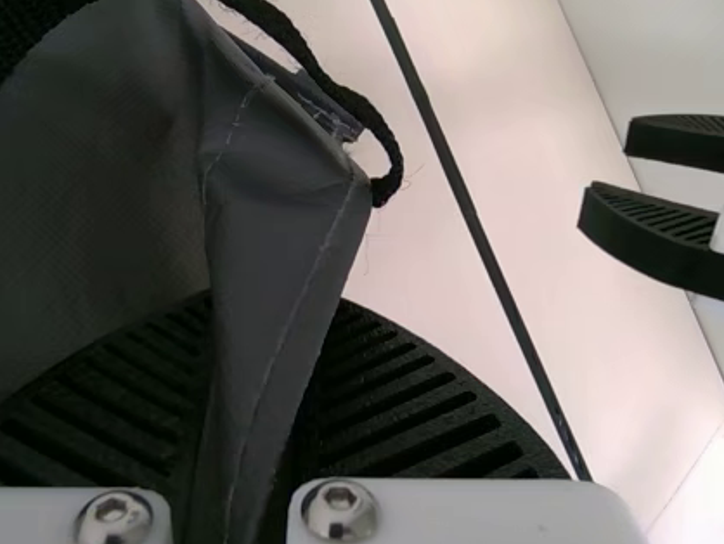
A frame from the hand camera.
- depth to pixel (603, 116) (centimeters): 74.4
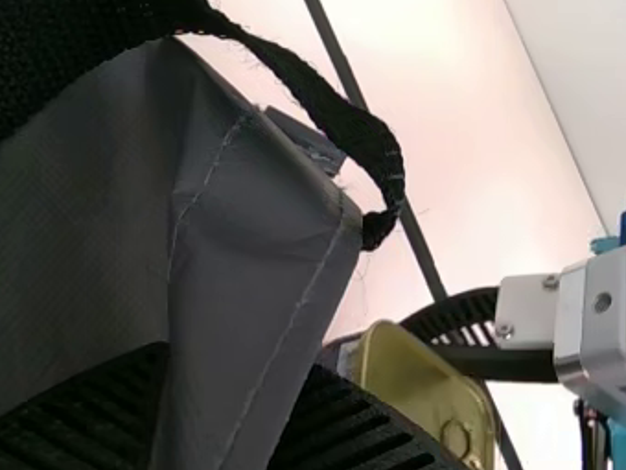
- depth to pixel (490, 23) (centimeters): 74.5
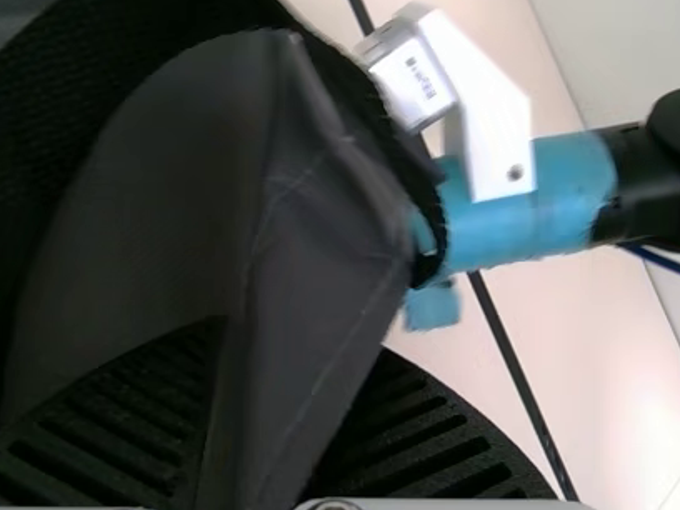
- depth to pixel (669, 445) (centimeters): 67.4
